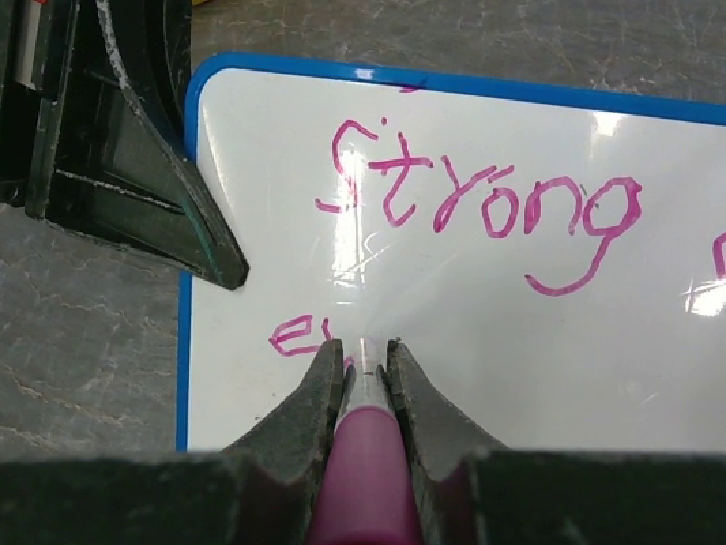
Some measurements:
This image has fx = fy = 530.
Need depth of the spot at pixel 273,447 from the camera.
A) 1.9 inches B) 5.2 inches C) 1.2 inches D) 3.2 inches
D
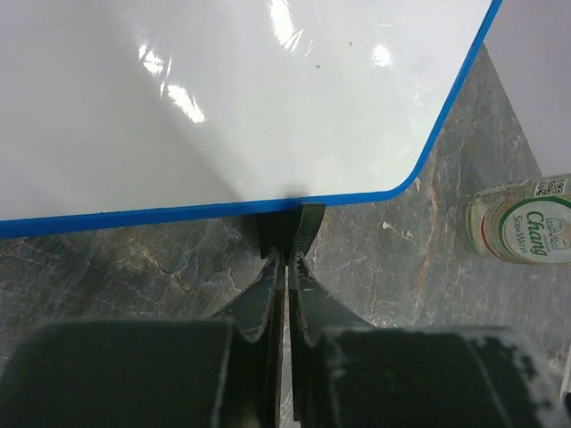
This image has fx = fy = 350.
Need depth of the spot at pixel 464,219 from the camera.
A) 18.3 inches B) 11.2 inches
B
